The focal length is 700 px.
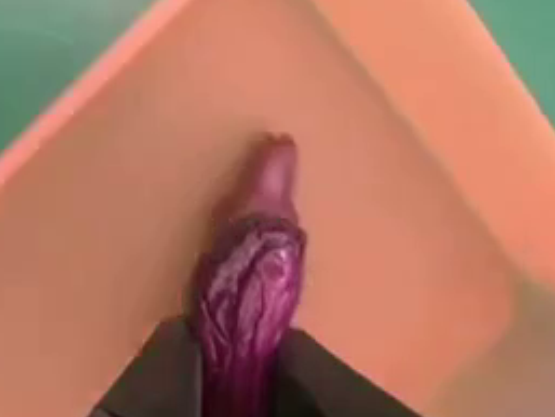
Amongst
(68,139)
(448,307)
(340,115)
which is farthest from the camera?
(448,307)

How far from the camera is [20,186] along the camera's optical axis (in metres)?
0.209

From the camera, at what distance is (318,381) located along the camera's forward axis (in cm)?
8.5

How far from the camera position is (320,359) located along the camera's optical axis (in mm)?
93

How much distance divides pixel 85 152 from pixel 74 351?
0.066m

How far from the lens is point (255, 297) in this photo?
100 millimetres

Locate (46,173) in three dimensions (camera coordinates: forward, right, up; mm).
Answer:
(210, -72, 11)

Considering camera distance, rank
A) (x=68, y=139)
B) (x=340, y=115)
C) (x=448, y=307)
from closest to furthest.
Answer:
(x=68, y=139)
(x=340, y=115)
(x=448, y=307)

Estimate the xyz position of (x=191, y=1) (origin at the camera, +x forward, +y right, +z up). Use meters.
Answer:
(0.212, -0.027, 0.063)

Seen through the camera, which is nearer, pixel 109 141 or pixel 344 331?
pixel 109 141

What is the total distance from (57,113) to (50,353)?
0.257 feet

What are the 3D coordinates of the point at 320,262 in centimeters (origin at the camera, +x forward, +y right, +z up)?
(24.2, 1.4, -1.9)

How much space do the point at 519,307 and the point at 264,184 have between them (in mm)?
110

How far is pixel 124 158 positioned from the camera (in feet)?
0.707

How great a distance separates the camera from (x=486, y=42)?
0.172 meters

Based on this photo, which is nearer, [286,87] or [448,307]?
[286,87]

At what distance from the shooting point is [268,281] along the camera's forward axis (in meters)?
0.100

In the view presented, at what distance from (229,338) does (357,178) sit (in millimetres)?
148

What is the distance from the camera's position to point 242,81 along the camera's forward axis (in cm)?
22.1

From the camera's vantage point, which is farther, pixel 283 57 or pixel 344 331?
pixel 344 331

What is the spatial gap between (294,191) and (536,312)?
0.325 ft

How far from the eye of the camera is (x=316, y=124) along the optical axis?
9.11 inches

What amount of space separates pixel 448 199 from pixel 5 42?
15.3 centimetres
